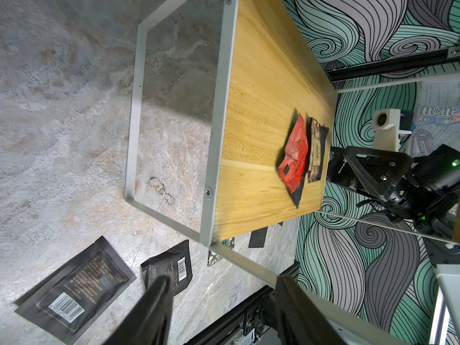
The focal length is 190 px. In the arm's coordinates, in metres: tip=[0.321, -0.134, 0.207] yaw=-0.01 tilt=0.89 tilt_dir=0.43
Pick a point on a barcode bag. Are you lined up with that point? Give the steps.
Barcode bag: pixel (79, 290)
Where the gripper would land if lowered vertically: (97, 205)
Error right in the picture ≈ -0.025 m
Error up in the picture ≈ -0.089 m
Picture right, in the arm's axes = (cos(yaw), sin(yaw)) = (cos(-0.01), sin(-0.01)) = (1.000, -0.010)
Picture up, in the arm's axes = (-sin(yaw), cos(yaw)) = (0.010, 1.000)
Move = error right × picture right + error up × picture up = -0.025 × (1.000, -0.010) + (-0.089) × (0.010, 1.000) = (-0.026, -0.089) m
Target = tip + move = (0.321, -0.134) + (-0.026, -0.089) = (0.295, -0.223) m
Distance to move = √((-0.026)² + (-0.089)²) = 0.093 m
Lined up (within 0.02 m)? 0.093 ≥ 0.02, so no
